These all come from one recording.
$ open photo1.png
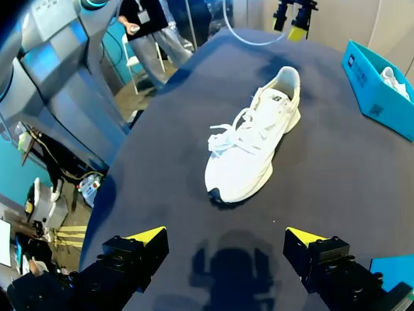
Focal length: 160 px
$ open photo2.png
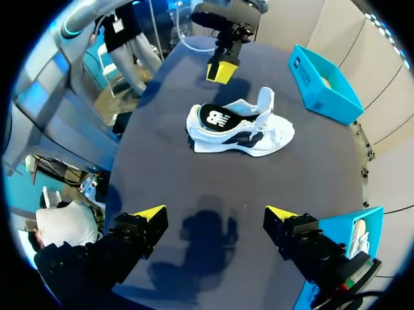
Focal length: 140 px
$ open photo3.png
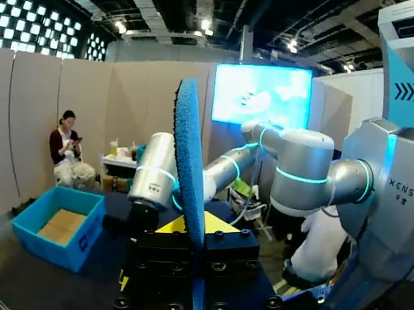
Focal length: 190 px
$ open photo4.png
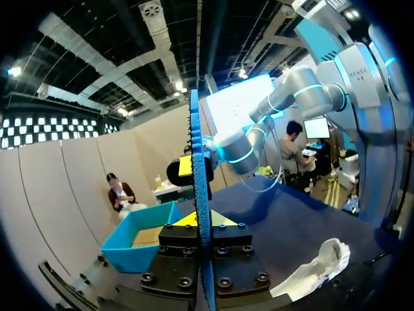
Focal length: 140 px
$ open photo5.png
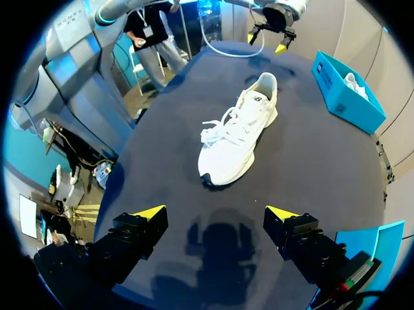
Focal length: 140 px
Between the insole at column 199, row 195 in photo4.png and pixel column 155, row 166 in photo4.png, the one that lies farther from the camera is pixel column 155, row 166 in photo4.png.
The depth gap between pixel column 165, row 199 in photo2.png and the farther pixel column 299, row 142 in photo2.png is 2.5 inches.
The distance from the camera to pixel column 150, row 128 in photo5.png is 14.7 inches.
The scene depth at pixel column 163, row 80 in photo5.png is 56.3 inches.
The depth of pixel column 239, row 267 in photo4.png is 2.1 inches.
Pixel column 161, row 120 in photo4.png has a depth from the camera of 94.4 inches.
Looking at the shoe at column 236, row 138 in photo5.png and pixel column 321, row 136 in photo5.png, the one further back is pixel column 321, row 136 in photo5.png.
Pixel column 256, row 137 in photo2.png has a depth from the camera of 12.2 inches.
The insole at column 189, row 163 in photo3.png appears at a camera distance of 2.8 inches.
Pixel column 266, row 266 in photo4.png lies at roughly 11.2 inches from the camera.
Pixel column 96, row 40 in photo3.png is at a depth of 189.4 inches.
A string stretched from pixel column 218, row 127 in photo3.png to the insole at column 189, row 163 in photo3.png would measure 87.5 inches.
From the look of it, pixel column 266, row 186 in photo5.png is 10.9 inches from the camera.
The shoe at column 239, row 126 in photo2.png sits 10.4 inches from the camera.
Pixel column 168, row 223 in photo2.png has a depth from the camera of 11.6 inches.
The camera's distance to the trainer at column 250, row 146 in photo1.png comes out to 9.5 inches.
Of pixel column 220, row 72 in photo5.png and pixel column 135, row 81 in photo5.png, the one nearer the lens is pixel column 220, row 72 in photo5.png.
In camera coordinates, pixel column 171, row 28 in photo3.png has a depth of 203.3 inches.
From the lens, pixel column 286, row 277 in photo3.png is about 50.7 inches away.
